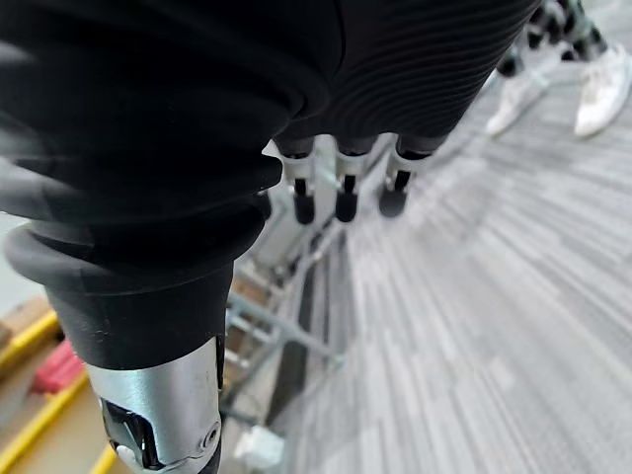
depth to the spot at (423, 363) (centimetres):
86
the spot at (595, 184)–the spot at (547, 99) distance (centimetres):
53
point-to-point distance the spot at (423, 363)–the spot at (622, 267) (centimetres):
50
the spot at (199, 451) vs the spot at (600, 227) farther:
spot at (600, 227)
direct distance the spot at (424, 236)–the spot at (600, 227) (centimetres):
63
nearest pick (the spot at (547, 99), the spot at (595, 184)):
spot at (595, 184)
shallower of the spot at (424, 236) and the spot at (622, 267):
spot at (622, 267)
